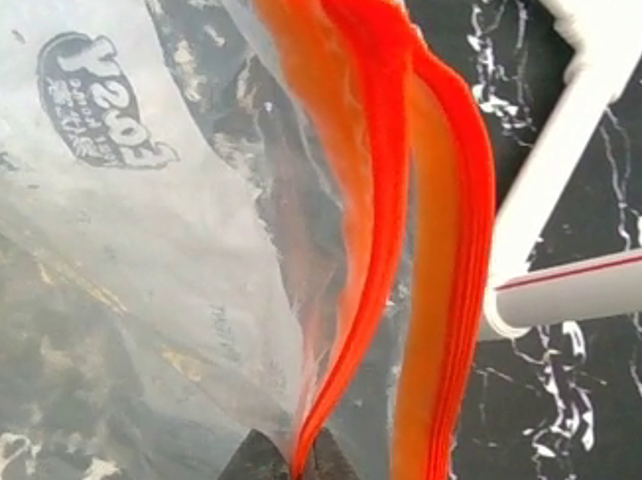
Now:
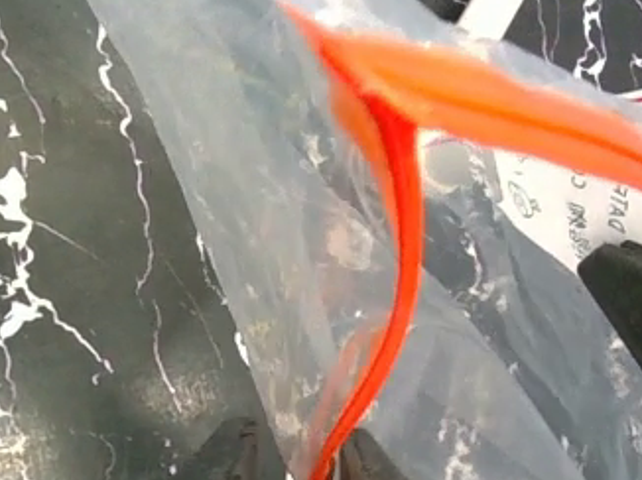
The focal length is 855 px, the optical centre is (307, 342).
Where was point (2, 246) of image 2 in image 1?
[83, 402]
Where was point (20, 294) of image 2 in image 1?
[99, 447]
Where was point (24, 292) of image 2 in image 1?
[103, 445]
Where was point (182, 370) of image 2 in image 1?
out of view
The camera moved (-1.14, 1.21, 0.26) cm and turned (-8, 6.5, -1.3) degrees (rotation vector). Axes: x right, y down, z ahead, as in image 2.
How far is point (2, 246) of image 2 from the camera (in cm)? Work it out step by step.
Same point in image 1: (83, 402)
Lens distortion: small
With the camera's turn undone = (83, 402) rotated by (8, -6.5, 1.3) degrees = (-25, 276)
Parallax in y = 276 - 246 = 30 px
Pixels from centre = 276 - 342 = -66 px
Depth = (focal length * move down - pixels from centre * move ahead) / parallax = (855 * 1.21 - (-66) * 0.26) / 30 = (1034.55 - (-17.16)) / 30 = 1051.71 / 30 = 35.1 cm
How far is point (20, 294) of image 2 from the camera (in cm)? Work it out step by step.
Same point in image 1: (99, 447)
Lens distortion: small
With the camera's turn undone = (99, 447) rotated by (8, -6.5, 1.3) degrees = (-6, 323)
Parallax in y = 323 - 294 = 29 px
Pixels from centre = 323 - 342 = -19 px
Depth = (focal length * move down - pixels from centre * move ahead) / parallax = (855 * 1.21 - (-19) * 0.26) / 29 = (1034.55 - (-4.94)) / 29 = 1039.49 / 29 = 35.8 cm
